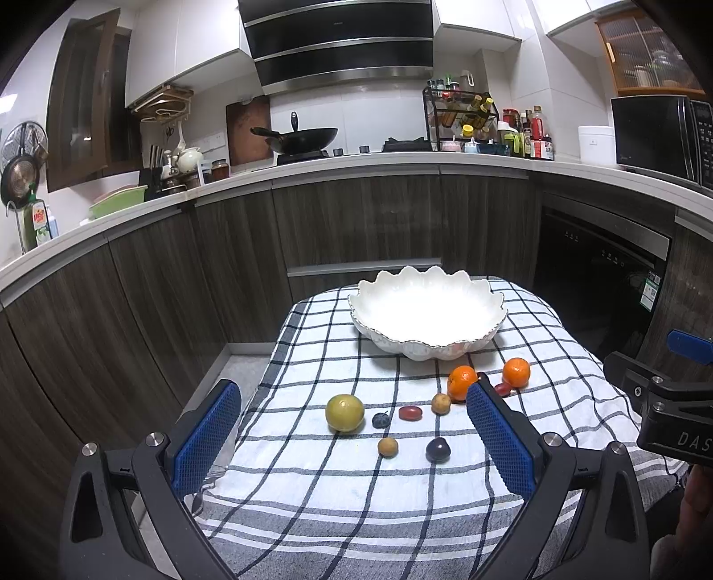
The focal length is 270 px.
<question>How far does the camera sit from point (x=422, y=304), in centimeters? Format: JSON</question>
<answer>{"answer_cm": 56}</answer>
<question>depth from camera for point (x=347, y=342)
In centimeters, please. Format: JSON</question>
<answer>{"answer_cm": 48}</answer>
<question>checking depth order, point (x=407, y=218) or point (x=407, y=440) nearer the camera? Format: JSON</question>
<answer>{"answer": "point (x=407, y=440)"}</answer>
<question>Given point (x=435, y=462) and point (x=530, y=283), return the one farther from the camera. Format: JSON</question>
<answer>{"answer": "point (x=530, y=283)"}</answer>
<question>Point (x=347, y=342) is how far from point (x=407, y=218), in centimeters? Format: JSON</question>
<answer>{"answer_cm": 58}</answer>
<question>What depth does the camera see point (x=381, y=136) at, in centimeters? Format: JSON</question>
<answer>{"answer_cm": 121}</answer>
